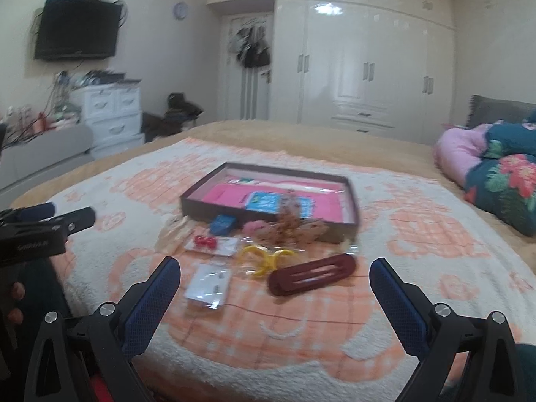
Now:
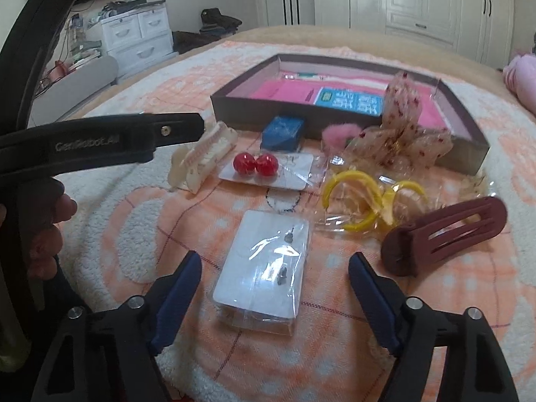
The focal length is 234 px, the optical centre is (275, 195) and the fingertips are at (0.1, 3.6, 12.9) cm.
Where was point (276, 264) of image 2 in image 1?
[213, 285]
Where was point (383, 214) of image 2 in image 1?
[271, 267]
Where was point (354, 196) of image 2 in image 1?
[256, 258]
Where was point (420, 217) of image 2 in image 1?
[287, 267]
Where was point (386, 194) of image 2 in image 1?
[271, 257]
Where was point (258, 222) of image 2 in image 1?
[206, 269]
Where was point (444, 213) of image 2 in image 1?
[306, 265]
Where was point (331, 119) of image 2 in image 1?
[250, 218]
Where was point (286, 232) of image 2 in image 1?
[219, 273]
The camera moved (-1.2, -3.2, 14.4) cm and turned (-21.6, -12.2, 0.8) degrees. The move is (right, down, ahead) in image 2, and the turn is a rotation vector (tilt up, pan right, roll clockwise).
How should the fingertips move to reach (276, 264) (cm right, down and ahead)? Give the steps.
In image 1: (213, 285)
Lens distortion: too large to triangulate
Estimated depth ≈ 11.4 cm
Right of the camera = (x − centre x) × depth / focal length = (276 − 275) × 11.4 / 234 = 0.0 cm
Down from the camera = (y − centre y) × depth / focal length = (264 − 195) × 11.4 / 234 = 3.4 cm
Offset = (right, down, depth) − fingertips = (0.0, 3.4, 11.4) − (0.1, 3.6, 12.9) = (-0.1, -0.2, -1.5) cm
If I closed now, would that point be between the fingertips? yes
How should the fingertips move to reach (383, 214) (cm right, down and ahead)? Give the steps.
In image 1: (271, 267)
Lens distortion: too large to triangulate
Estimated depth ≈ 12.8 cm
Right of the camera ≈ 6.4 cm
Down from the camera ≈ 1.2 cm
Offset = (right, down, depth) − fingertips = (6.4, 1.2, 12.8) − (0.1, 3.6, 12.9) = (6.3, -2.4, -0.1) cm
If I closed now, would that point be between the fingertips? no
